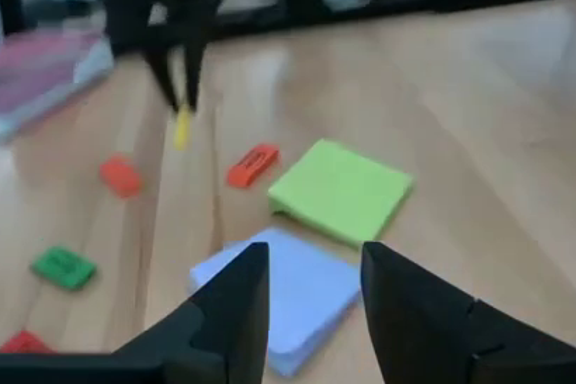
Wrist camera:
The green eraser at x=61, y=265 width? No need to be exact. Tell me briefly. About 2 centimeters, judging by the image.
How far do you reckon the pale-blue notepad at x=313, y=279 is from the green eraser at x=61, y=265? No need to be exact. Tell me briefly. That's roughly 16 centimeters.
